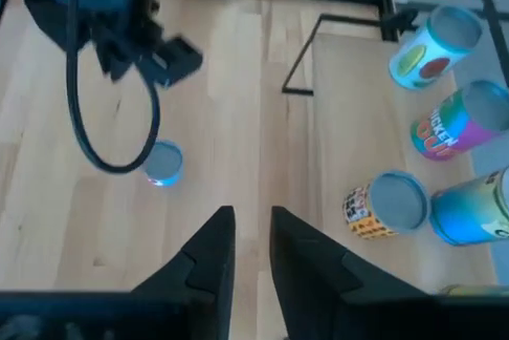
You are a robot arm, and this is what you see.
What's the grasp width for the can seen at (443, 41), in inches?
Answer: 2.3 inches
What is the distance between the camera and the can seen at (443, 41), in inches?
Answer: 14.9 inches
